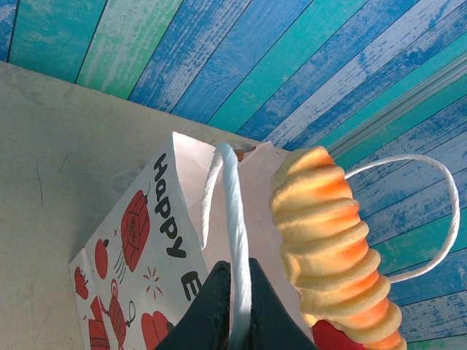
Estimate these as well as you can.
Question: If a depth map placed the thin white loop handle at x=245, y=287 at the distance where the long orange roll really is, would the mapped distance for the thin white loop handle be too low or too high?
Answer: Too high.

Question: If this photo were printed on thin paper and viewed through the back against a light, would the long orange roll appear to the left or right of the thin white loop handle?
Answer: Left.

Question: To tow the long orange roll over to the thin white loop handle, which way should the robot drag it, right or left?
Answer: Left.

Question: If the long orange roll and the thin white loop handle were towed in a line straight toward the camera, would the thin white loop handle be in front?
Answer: Yes.

